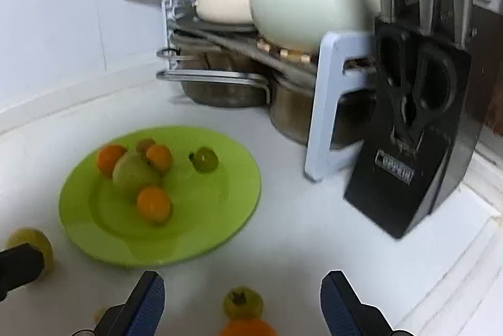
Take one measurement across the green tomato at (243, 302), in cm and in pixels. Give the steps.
Real size ~ 2.9 cm
Edges: (222, 303), (263, 302)
Size in the image = sqrt((263 - 222)**2 + (303 - 302)**2) = 41 px
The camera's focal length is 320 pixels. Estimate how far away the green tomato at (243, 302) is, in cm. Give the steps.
Distance from the camera = focal length * real size / size in the image = 320 * 2.9 / 41 = 22.6 cm
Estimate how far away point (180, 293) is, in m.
0.248
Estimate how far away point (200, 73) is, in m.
0.430
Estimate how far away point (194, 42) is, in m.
0.420
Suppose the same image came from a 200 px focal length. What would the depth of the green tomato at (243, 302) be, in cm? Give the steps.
Distance from the camera = focal length * real size / size in the image = 200 * 2.9 / 41 = 14.1 cm
